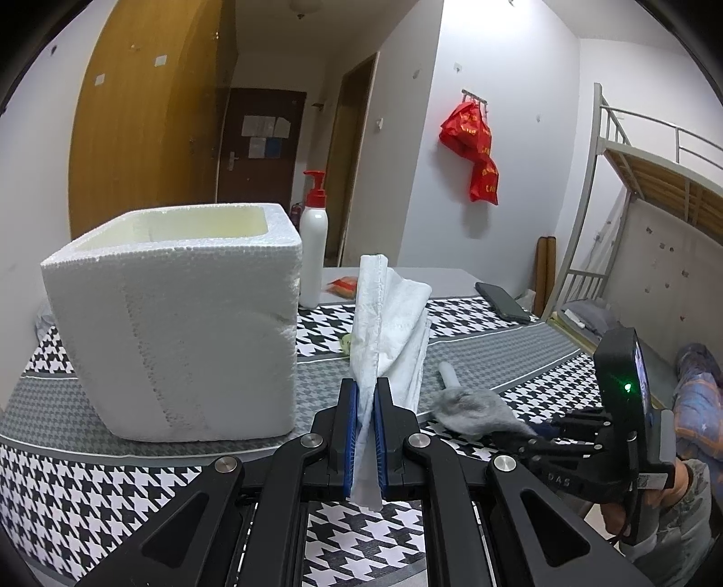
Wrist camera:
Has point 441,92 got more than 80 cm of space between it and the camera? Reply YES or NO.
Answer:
YES
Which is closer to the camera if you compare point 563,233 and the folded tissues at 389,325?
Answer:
The folded tissues at 389,325
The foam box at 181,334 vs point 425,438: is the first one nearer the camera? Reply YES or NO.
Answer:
NO
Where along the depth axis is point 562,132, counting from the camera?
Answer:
About 148.1 cm
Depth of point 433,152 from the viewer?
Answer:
About 126.8 cm
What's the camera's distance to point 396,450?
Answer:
About 7.7 cm
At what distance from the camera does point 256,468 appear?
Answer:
About 6.9 cm
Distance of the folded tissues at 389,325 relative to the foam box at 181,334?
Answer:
About 11.9 cm
